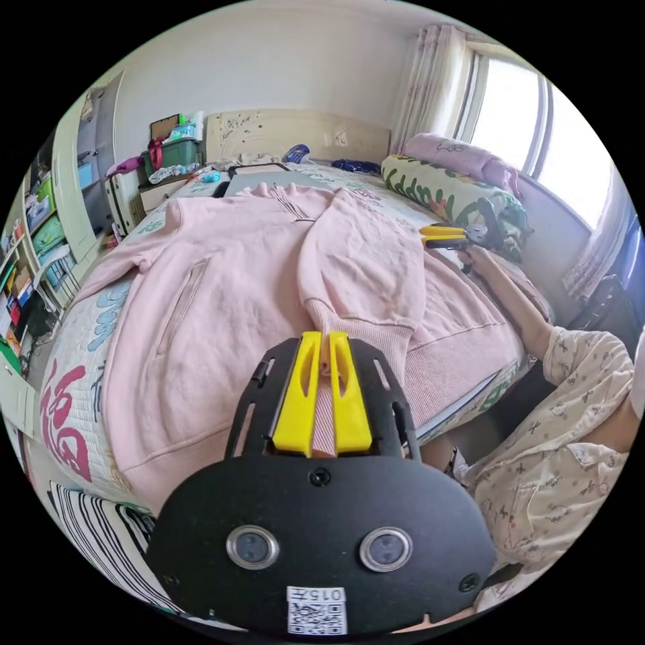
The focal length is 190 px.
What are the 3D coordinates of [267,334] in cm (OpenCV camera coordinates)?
(-6.4, 0.5, 20.7)

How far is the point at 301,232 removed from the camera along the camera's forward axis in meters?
0.323

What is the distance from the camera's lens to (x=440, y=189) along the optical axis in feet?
2.579

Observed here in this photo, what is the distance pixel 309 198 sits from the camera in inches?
21.68

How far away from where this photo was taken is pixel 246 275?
0.242 metres

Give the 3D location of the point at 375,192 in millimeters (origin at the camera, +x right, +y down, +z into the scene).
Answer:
(307, -828, 944)

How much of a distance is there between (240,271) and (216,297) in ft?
0.172

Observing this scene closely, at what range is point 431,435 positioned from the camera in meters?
0.189

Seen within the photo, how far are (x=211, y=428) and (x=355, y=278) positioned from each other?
0.266 metres

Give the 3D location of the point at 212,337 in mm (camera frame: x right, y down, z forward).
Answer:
(-126, 9, 192)

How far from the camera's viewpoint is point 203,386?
160 mm

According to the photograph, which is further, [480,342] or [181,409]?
[480,342]

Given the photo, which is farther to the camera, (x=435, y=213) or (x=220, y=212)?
(x=435, y=213)

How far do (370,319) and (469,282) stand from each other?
308 mm

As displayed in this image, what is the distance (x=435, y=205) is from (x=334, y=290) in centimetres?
113.2

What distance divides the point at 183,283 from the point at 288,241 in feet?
0.607

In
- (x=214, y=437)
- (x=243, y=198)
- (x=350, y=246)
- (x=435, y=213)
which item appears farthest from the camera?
(x=435, y=213)

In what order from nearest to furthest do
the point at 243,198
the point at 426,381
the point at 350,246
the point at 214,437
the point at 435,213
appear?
the point at 214,437 < the point at 426,381 < the point at 350,246 < the point at 243,198 < the point at 435,213

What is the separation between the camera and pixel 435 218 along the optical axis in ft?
2.746

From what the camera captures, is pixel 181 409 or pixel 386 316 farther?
pixel 386 316

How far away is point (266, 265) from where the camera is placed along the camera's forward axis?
0.853 ft

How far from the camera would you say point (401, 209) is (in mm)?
762

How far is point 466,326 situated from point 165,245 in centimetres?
65.0
